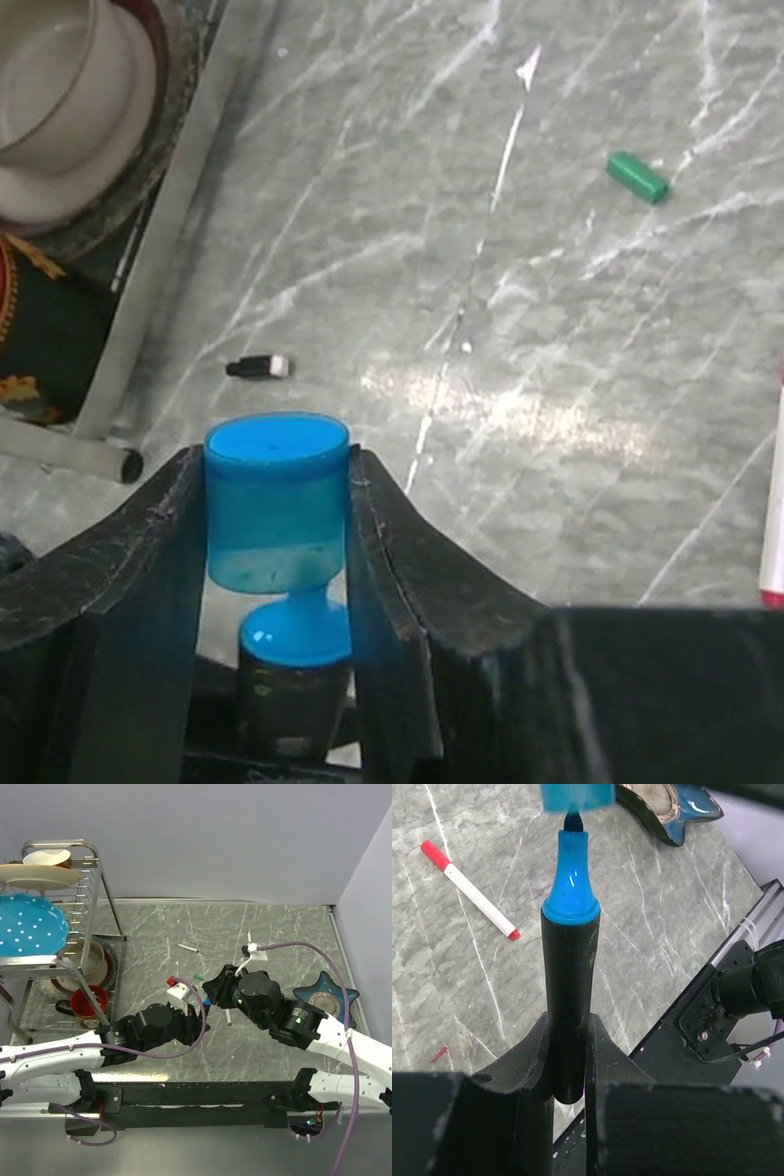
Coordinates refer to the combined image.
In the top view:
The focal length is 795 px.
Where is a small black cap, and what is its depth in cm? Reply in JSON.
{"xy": [260, 367], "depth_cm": 46.6}
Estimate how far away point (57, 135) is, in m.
0.491
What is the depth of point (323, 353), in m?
0.459
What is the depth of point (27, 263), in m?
0.441
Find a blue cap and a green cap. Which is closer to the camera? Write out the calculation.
Blue cap: pixel (276, 488), depth ~ 13.6 cm
Green cap: pixel (636, 178), depth ~ 38.3 cm
Depths: 13.6 < 38.3
Closer to the camera: blue cap
